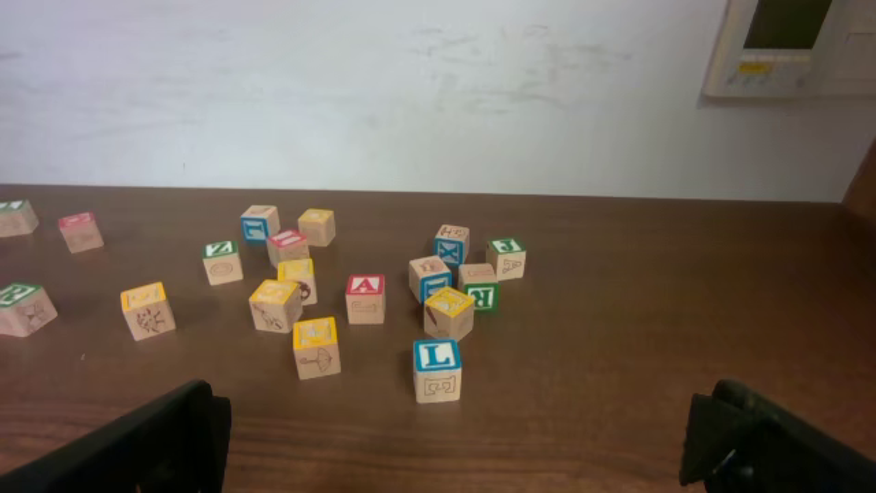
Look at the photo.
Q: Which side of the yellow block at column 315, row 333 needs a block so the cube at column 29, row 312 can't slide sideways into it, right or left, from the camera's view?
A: left
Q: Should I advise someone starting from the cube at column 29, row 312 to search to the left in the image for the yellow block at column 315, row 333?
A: no
